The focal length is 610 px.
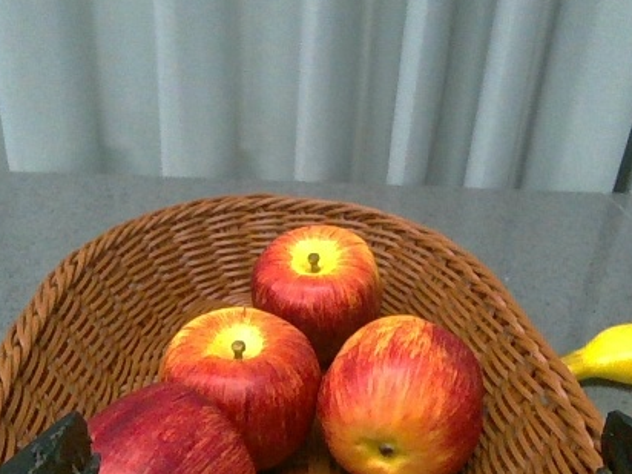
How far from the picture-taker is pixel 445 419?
230 millimetres

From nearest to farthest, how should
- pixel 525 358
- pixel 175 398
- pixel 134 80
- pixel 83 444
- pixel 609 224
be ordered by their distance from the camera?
pixel 83 444, pixel 175 398, pixel 525 358, pixel 609 224, pixel 134 80

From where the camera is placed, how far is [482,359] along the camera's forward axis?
298 mm

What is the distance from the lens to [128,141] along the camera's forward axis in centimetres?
66.3

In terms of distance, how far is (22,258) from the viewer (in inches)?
18.07

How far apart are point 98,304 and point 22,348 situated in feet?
0.238

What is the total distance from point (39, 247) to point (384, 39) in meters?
0.378

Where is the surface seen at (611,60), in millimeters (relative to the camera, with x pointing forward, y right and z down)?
(610, 279, -166)

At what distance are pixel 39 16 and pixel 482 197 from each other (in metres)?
0.460

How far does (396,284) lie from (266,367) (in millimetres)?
153

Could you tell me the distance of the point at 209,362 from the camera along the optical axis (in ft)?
0.786

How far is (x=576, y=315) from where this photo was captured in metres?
0.431

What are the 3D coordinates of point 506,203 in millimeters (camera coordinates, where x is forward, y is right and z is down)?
(616, 187, -32)

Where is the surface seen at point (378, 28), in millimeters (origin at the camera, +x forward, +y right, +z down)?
(618, 60, -201)

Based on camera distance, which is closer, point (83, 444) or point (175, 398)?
point (83, 444)

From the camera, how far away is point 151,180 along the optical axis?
2.051 ft

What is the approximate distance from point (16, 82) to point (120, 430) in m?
0.508

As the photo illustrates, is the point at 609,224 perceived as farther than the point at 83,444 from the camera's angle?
Yes

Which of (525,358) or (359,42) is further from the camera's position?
(359,42)

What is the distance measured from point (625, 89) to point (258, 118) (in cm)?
36.0

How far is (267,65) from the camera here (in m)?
0.629

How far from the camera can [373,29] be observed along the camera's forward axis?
0.620 meters

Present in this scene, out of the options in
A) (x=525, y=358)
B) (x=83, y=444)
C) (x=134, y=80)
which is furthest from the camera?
(x=134, y=80)
